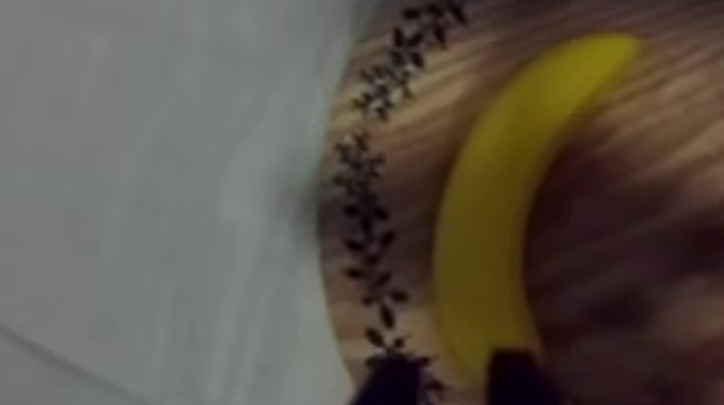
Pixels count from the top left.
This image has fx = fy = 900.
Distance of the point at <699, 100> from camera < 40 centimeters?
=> Yes.
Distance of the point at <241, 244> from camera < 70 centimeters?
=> Yes.
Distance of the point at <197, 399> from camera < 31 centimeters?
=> No.
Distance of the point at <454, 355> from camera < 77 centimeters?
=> Yes.
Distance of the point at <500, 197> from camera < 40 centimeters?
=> Yes.
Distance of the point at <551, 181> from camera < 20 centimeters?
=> No.
